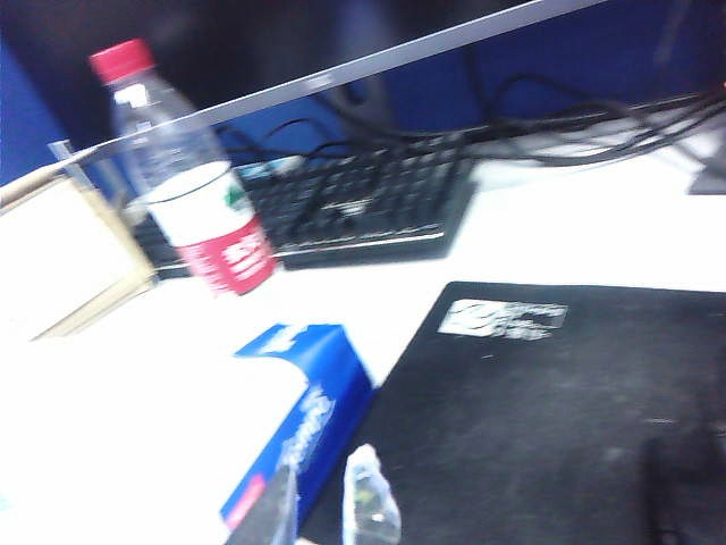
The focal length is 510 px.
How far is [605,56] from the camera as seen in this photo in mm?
493

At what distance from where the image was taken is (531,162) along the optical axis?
498 mm

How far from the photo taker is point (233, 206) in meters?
0.381

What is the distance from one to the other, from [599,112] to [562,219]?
0.565ft

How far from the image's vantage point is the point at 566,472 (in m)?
0.232

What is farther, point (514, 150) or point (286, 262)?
point (514, 150)

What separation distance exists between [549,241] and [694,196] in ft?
0.334

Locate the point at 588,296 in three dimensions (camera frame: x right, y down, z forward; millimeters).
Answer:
(135, 16, 319)

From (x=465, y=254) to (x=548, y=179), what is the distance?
0.387ft

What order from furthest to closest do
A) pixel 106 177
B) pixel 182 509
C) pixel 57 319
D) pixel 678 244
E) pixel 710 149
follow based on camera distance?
pixel 106 177 > pixel 57 319 > pixel 710 149 > pixel 678 244 > pixel 182 509

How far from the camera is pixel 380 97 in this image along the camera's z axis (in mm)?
522

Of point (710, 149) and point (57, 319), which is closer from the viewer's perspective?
point (710, 149)

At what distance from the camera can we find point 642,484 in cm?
21.6

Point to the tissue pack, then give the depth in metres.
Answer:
(309, 422), 0.263 metres

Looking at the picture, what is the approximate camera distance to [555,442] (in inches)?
9.72

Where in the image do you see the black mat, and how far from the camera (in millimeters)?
(546,420), 258 millimeters

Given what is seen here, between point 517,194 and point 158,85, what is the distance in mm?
300

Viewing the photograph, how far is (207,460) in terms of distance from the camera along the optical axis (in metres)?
0.230

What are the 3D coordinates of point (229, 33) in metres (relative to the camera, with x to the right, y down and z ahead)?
(-0.125, -0.211, 0.462)
